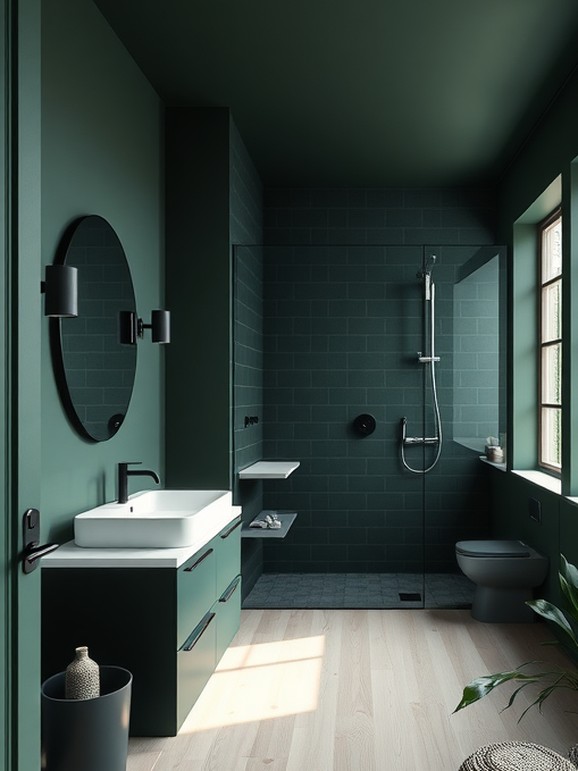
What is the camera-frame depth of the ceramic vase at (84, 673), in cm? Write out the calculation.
Opposite edges: (82, 646), (82, 700)
True size across the line of sight ≈ 17.3 cm
Size in the image = 700 - 646 = 54 px
Focal length ≈ 790 px
Distance from the camera = focal length · true size / size in the image = 790 · 17.3 / 54 = 253.1 cm
